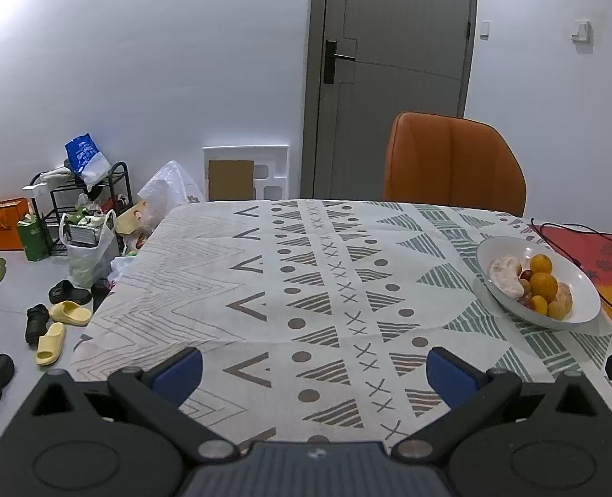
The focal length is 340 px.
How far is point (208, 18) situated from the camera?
4.514 feet

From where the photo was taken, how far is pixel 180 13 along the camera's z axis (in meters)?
1.34

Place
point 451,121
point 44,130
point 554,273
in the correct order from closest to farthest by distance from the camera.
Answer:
1. point 554,273
2. point 451,121
3. point 44,130

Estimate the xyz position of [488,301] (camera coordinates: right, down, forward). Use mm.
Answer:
(233, 65, 387)

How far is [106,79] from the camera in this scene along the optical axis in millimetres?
1457

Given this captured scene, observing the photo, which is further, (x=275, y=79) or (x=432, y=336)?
(x=275, y=79)

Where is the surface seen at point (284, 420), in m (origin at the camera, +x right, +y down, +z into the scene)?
(-0.018, 0.137, 0.248)

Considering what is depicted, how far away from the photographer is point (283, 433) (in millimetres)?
236

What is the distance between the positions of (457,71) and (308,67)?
2.673 ft

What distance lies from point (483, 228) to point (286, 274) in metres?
0.38

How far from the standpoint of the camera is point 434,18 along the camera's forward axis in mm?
1408

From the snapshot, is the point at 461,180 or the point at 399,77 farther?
the point at 399,77

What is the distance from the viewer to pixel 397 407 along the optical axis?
0.26 meters

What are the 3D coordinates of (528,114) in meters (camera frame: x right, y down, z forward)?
(0.934, -0.585, 1.138)

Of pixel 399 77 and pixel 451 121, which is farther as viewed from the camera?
pixel 399 77

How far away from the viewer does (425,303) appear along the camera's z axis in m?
0.39

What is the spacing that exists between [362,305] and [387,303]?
0.03m

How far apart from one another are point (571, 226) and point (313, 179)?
1360mm

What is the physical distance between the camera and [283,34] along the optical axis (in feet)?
4.76

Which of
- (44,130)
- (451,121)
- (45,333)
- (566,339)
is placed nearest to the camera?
(566,339)

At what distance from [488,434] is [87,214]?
188.2cm

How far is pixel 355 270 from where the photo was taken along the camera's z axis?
0.43 metres

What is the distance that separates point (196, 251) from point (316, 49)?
4.771ft
